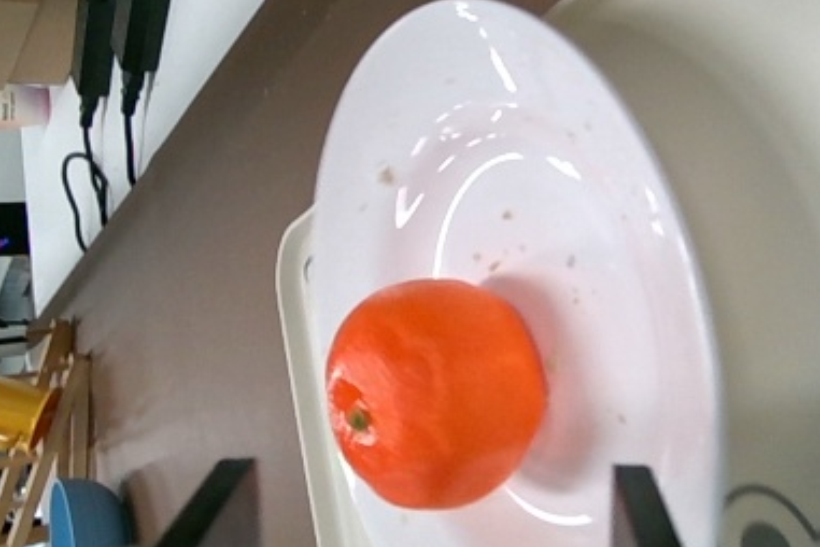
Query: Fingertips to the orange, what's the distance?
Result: 8.9 centimetres.
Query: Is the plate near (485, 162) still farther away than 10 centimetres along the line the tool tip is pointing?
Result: Yes.
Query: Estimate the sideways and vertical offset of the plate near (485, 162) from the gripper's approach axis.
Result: Right: 0.9 centimetres and up: 5.5 centimetres.
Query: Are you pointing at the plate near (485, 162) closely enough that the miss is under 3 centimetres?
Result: No.
